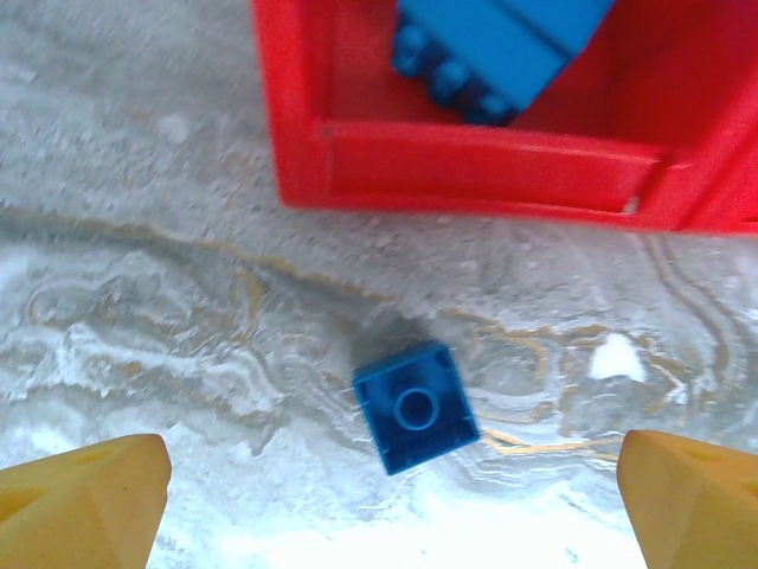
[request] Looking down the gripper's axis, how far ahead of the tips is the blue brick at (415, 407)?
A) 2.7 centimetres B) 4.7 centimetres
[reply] B) 4.7 centimetres
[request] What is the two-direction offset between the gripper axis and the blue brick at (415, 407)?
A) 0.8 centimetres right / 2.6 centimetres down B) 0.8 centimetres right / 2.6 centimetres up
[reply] A) 0.8 centimetres right / 2.6 centimetres down
